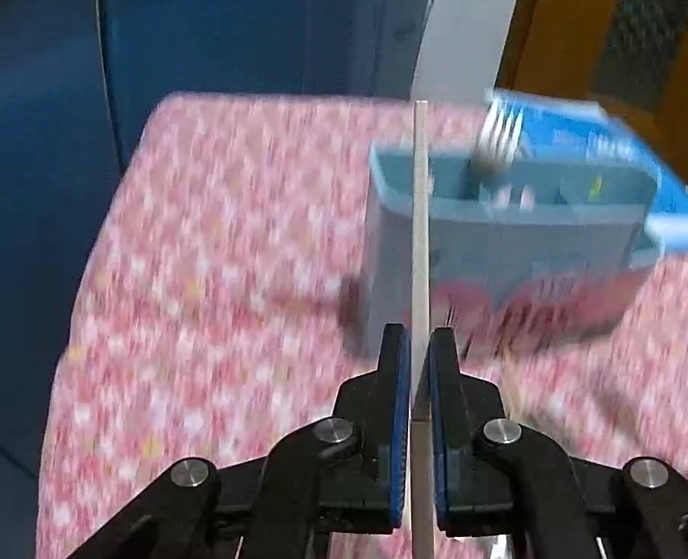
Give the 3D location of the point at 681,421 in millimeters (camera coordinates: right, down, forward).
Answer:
(216, 103, 242)

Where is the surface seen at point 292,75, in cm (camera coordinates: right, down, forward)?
(-11.3, -39.8, 86.6)

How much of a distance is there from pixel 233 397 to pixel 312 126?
0.303 m

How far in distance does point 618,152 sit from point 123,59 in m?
0.625

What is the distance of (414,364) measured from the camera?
12.2cm

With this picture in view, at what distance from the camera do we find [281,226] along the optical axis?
35.2 cm

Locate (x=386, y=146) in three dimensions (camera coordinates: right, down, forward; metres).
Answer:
(0.022, -0.071, 0.244)

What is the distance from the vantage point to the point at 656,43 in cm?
105.9

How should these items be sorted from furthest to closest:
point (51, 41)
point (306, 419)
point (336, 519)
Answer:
point (51, 41) → point (306, 419) → point (336, 519)

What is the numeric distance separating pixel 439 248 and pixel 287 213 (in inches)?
6.83

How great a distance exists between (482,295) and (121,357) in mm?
219

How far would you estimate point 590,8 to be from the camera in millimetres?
1065

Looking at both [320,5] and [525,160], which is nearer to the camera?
[525,160]

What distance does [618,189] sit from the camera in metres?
0.275

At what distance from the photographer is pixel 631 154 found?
485 mm

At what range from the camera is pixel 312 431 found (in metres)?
0.086

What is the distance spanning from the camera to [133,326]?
293 mm

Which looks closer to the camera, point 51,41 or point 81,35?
point 51,41

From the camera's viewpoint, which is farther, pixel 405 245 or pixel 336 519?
pixel 405 245

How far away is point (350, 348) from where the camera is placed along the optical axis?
294 mm

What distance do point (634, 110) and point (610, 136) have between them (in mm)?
1007

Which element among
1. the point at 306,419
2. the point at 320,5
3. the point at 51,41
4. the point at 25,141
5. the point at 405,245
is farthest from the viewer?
the point at 320,5
